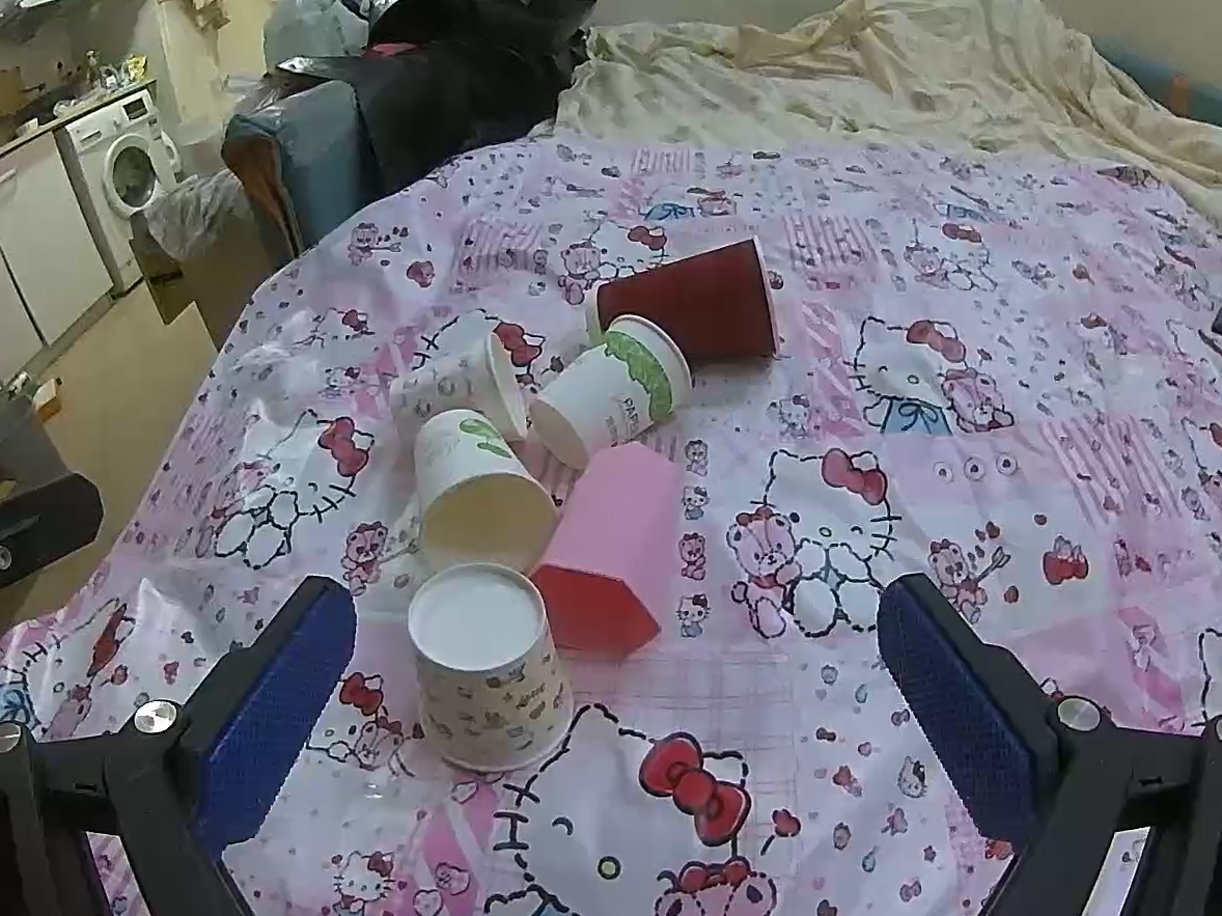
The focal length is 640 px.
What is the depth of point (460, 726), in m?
0.224
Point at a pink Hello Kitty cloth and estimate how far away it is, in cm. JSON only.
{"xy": [1001, 399], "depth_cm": 39.2}
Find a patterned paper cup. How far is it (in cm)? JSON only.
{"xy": [488, 667], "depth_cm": 21.1}
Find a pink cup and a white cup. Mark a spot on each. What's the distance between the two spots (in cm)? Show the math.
Pink cup: pixel (603, 578), depth ≈ 26.0 cm
White cup: pixel (632, 377), depth ≈ 37.9 cm
Difference in the image plane ≈ 8.9 cm
Depth difference = 37.9 − 26.0 = 11.9 cm
Distance = √(difference in the image plane² + depth difference²) = √(8.9² + 11.9²) = 14.9 cm
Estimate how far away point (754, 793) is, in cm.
21.9
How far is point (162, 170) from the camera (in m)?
2.277
